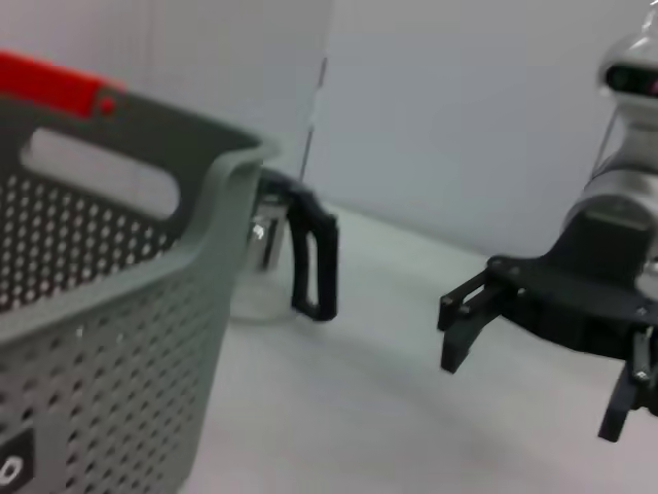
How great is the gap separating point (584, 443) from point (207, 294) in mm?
345

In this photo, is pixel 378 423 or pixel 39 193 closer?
pixel 39 193

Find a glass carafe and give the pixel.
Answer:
(299, 263)

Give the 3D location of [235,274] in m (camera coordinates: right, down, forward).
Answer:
(-0.041, 0.011, 0.300)

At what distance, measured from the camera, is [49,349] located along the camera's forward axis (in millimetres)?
192

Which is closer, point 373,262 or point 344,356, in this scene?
point 344,356

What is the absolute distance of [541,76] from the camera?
0.799 metres

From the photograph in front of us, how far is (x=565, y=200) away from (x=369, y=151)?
10.76 inches

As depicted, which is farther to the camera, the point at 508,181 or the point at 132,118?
the point at 508,181

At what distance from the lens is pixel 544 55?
790 mm

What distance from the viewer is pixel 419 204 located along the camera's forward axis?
904 millimetres

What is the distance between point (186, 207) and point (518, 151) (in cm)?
60.9

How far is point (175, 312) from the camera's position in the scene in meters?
0.256

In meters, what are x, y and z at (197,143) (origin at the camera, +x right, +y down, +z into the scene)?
(-0.065, -0.056, 0.326)

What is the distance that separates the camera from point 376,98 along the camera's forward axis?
871 mm

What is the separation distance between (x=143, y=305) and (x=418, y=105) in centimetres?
69.2

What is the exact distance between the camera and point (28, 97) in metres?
0.365

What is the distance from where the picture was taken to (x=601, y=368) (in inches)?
24.11
